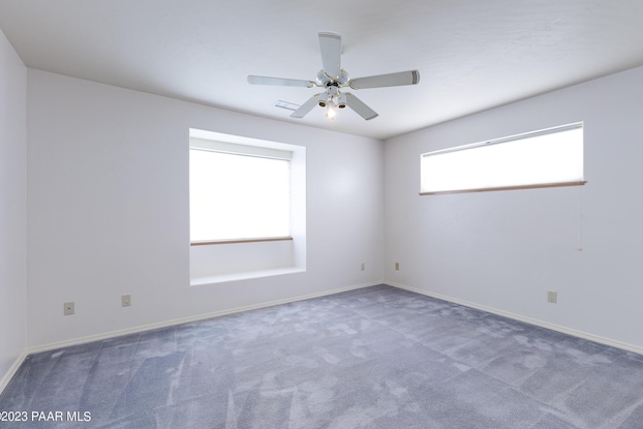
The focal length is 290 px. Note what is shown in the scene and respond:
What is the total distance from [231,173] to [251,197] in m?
0.46

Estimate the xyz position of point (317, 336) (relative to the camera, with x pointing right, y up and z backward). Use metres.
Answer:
(-0.03, -1.19, -2.85)

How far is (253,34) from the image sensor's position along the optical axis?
2.07 m

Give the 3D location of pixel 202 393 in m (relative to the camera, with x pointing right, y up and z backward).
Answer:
(-0.79, -1.19, -1.94)

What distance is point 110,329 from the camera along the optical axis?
285cm

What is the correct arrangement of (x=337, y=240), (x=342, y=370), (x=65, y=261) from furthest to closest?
1. (x=337, y=240)
2. (x=65, y=261)
3. (x=342, y=370)

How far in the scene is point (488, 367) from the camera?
7.42ft

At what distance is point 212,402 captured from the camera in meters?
1.85

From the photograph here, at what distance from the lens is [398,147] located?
4.78 meters

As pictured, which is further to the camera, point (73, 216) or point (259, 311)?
point (259, 311)

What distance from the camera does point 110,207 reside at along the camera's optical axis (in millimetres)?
2885

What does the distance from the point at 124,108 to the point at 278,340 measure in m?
2.77

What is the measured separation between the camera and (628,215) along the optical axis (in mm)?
2603

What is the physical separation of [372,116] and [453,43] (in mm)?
776

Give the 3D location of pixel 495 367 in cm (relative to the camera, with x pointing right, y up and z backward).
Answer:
(135, -119, -226)

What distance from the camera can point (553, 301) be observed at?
3.04 meters

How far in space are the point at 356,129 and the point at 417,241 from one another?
1939 millimetres

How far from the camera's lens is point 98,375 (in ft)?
7.06

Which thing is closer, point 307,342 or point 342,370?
point 342,370

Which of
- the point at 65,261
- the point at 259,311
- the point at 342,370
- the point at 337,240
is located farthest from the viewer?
the point at 337,240

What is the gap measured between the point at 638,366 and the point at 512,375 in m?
1.08

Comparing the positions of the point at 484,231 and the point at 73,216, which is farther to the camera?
the point at 484,231

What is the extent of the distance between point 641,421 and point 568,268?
5.12 feet
